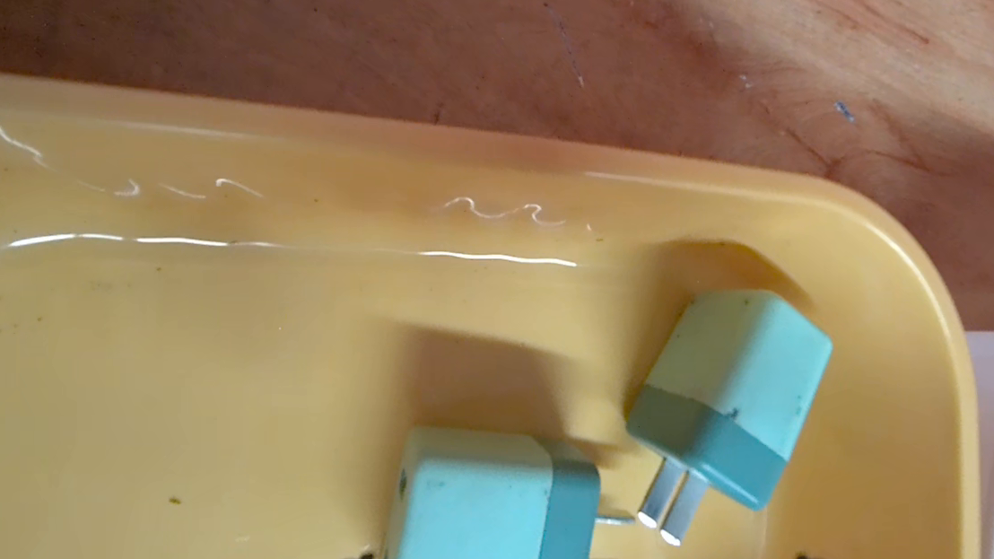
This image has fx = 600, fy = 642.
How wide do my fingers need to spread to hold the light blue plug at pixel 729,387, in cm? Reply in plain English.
Roughly 4.1 cm.

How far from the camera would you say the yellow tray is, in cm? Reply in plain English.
Depth: 13.5 cm.

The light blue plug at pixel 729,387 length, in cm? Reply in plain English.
6.4 cm end to end.

